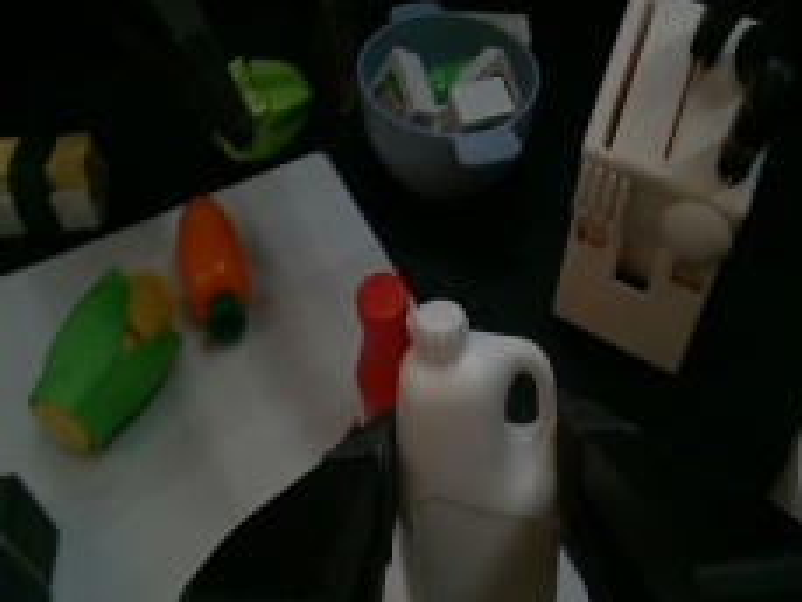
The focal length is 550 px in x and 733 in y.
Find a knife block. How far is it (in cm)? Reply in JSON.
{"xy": [667, 131], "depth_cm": 23.1}
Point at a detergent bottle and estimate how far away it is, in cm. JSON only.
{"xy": [474, 474], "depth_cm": 12.2}
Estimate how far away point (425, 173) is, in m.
0.34
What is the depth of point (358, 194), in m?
0.38
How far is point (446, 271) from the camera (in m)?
0.34
